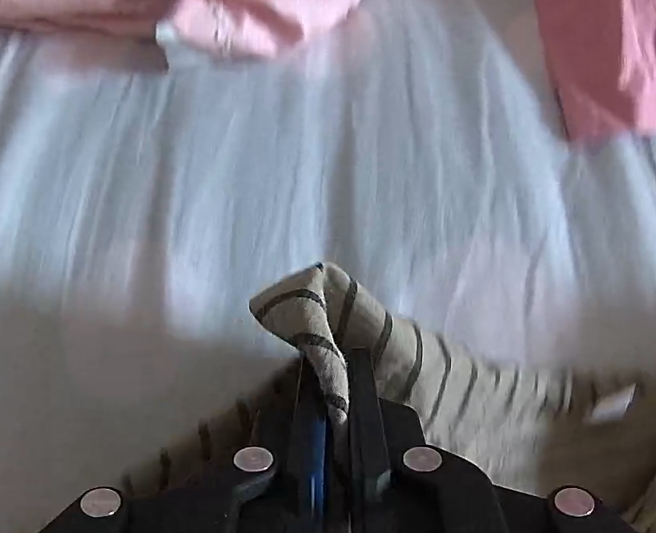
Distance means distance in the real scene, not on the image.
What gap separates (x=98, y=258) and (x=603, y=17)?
300mm

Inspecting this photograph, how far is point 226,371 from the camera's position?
0.621ft

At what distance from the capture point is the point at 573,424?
0.173 metres

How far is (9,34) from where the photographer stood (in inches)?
10.78

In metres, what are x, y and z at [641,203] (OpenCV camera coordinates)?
(0.158, -0.029, 0.212)

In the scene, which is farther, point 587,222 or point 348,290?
point 587,222

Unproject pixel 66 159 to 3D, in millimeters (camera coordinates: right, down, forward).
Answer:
(-138, -54, 230)

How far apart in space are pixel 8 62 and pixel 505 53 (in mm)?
318

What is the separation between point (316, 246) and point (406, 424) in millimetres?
123

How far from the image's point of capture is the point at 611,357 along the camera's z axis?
7.29 inches

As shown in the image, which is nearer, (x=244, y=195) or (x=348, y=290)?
(x=348, y=290)

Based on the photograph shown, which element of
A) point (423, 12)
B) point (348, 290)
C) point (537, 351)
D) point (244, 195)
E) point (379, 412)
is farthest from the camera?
point (423, 12)

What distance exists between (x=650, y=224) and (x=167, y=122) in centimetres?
25.0

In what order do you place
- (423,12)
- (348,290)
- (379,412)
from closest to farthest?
(379,412), (348,290), (423,12)

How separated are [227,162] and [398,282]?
97 millimetres

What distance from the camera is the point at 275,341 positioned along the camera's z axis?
0.193m

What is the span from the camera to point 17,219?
0.713ft

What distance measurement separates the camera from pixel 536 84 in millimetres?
242

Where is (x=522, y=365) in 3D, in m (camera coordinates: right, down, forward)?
(0.078, 0.040, 0.186)

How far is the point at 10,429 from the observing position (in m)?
0.179

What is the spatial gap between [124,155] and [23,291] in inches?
3.30

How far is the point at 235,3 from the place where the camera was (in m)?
0.222

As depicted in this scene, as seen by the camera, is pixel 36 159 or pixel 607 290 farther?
pixel 36 159
